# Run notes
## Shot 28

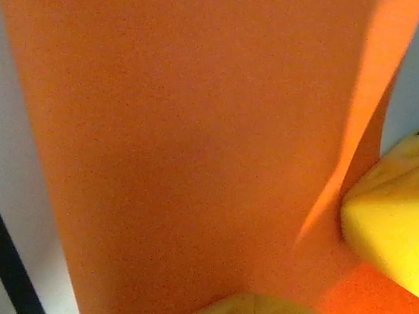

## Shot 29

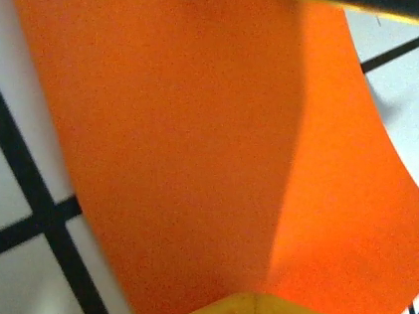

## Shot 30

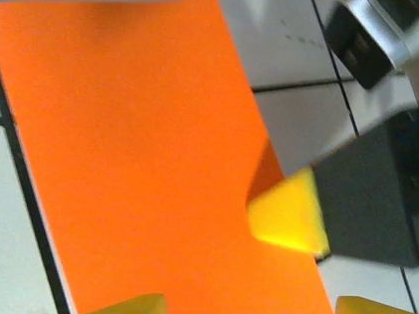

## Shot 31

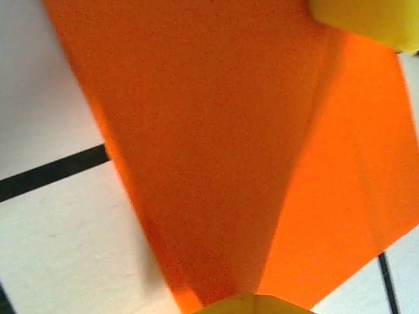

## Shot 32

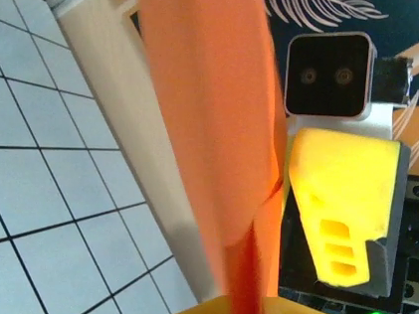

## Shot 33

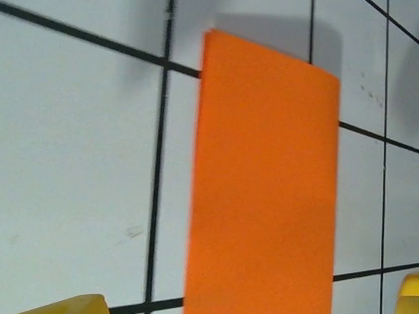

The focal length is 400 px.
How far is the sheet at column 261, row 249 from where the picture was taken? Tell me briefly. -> Close to 198mm.
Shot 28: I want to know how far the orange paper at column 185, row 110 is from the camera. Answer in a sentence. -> The orange paper at column 185, row 110 sits about 82mm away.
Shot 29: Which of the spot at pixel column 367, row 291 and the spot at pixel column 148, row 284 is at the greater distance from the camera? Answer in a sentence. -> It's the spot at pixel column 367, row 291.
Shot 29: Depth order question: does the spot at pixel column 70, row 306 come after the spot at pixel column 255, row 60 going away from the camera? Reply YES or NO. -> NO
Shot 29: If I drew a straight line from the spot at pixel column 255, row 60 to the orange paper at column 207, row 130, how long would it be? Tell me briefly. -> Around 23mm.
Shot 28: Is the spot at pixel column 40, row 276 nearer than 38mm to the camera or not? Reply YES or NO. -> NO
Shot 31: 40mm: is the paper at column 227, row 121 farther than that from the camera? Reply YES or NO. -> YES
